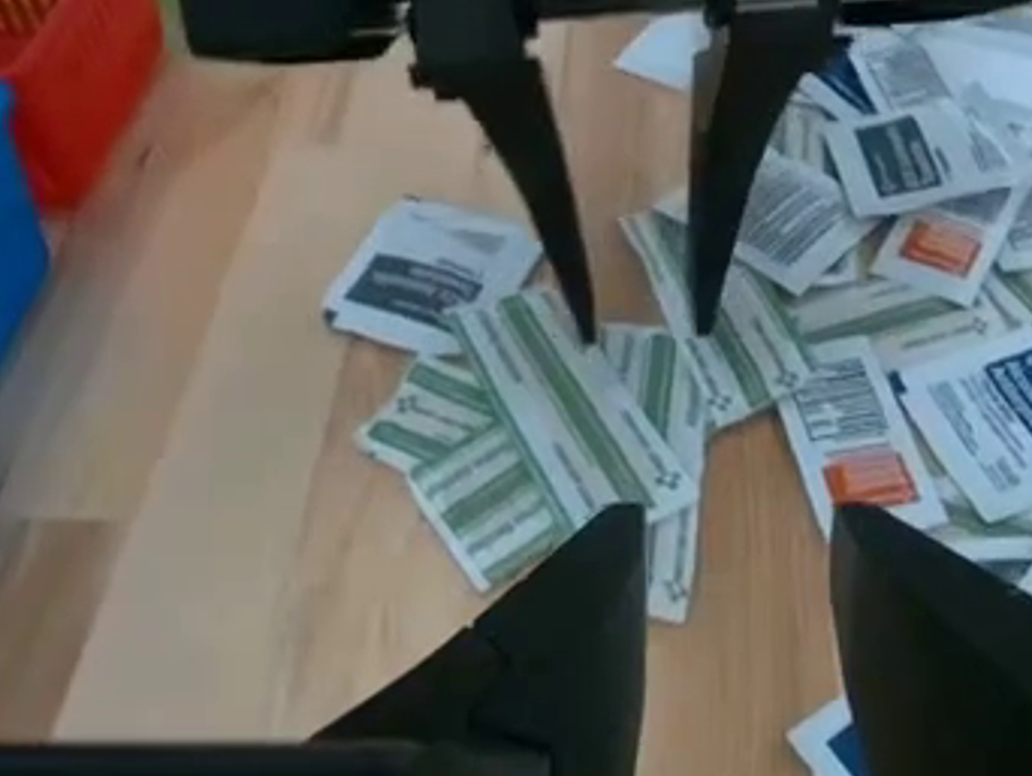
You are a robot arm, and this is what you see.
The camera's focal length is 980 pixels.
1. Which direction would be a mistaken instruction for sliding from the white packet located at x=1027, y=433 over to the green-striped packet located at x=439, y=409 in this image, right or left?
right
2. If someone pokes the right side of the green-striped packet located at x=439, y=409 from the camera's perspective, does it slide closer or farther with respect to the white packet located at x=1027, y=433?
farther
